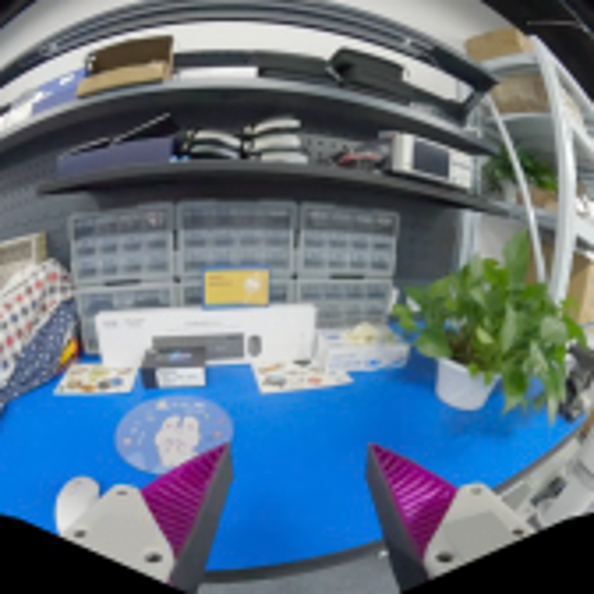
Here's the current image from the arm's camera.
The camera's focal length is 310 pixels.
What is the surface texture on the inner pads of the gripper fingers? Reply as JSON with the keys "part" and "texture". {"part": "gripper finger pads", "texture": "ridged"}
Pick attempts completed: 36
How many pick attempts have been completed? 36 pick attempts have been completed.
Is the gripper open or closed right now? The gripper is open, with a wide gap between its two fingers.
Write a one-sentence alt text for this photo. A gripper reaches over a blue desk with a leafy potted plant, boxes and clear storage drawers, with shelves above.
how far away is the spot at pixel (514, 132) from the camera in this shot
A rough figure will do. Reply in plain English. Maybe 78cm.
